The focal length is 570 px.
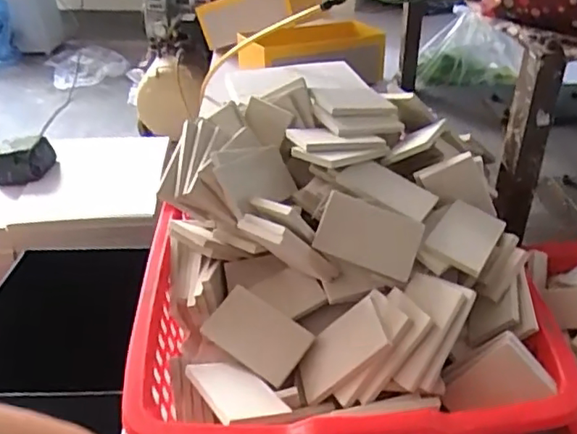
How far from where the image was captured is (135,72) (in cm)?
248.1

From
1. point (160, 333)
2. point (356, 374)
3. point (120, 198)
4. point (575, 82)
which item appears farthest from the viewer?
point (120, 198)

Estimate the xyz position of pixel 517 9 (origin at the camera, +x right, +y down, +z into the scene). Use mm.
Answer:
(242, -220, 572)

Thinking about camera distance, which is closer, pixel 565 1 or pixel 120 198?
pixel 565 1

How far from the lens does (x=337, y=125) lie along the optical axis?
0.578 m

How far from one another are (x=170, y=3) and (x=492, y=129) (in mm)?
1742

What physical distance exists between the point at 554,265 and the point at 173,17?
6.879 ft

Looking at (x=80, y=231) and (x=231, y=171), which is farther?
(x=80, y=231)

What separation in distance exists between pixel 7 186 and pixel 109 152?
35.2cm

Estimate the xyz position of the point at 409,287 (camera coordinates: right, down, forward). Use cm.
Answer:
(10.8, 6.2, 50.0)

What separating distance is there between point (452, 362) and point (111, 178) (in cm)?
162.6

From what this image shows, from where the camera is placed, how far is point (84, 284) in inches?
45.44

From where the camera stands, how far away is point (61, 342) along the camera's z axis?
1.147m

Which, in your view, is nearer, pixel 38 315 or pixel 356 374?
pixel 356 374

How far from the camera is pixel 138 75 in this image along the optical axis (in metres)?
2.489

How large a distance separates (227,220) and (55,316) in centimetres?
74.4

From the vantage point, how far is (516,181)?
0.615 meters

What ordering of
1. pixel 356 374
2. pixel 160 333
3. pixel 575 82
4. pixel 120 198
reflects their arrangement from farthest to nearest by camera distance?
1. pixel 120 198
2. pixel 575 82
3. pixel 160 333
4. pixel 356 374

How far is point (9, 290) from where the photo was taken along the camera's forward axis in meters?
1.149

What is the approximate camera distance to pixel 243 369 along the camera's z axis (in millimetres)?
511

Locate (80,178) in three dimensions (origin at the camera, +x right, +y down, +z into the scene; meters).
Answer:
(-0.692, -0.134, 1.959)

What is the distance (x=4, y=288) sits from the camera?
1.146m

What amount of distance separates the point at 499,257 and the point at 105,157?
158.3 cm
